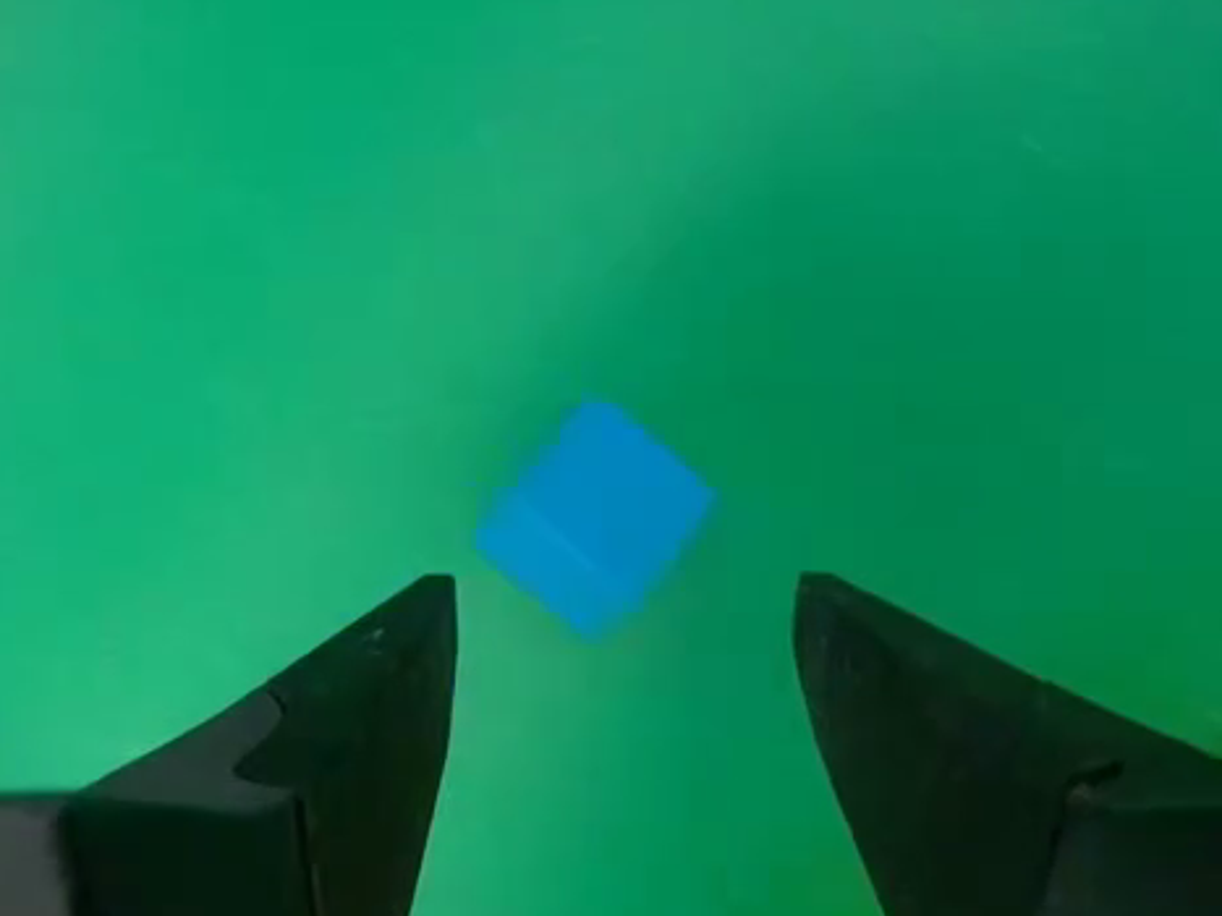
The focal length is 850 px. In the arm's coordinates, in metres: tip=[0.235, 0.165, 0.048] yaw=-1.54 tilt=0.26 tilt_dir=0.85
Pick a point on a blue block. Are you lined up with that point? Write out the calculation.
Blue block: pixel (587, 532)
Where the gripper would land: (670, 530)
Error right in the image ≈ -0.014 m
Error up in the image ≈ 0.000 m
Image right, in the arm's axes = (cos(yaw), sin(yaw)) = (cos(-1.54), sin(-1.54)) = (0.031, -1.000)
Image up, in the arm's axes = (-sin(yaw), cos(yaw)) = (1.000, 0.031)
Move = error right × image right + error up × image up = -0.014 × (0.031, -1.000) + 0.000 × (1.000, 0.031) = (0.000, 0.014) m
Goal = tip + move = (0.235, 0.165) + (0.000, 0.014) = (0.235, 0.179) m
Distance to move = √(0.000² + 0.014²) = 0.014 m
Lined up (within 0.02 m)? 0.014 < 0.02, so yes
